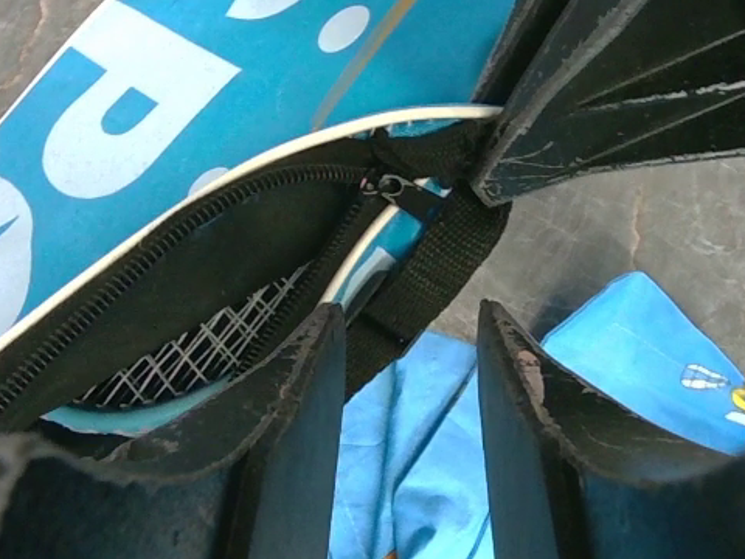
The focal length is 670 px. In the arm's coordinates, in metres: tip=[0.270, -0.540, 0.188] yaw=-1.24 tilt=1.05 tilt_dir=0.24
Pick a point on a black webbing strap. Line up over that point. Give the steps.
Black webbing strap: pixel (455, 244)
Where the gripper would land: (395, 323)
Error right in the picture: about 0.015 m
Error up in the picture: about 0.020 m
Picture right, in the arm's axes = (cos(yaw), sin(yaw)) = (cos(-1.24), sin(-1.24)) = (0.325, -0.946)
Picture up, in the arm's axes = (-sin(yaw), cos(yaw)) = (0.946, 0.325)
Move = error right * picture right + error up * picture up = 0.015 * (0.325, -0.946) + 0.020 * (0.946, 0.325) = (0.024, -0.008) m
Target = tip + move = (0.270, -0.540) + (0.024, -0.008) = (0.294, -0.548) m
Distance to move = sqrt(0.024^2 + (-0.008)^2) = 0.025 m
Already lined up (within 0.02 m)? 0.025 >= 0.02, so no
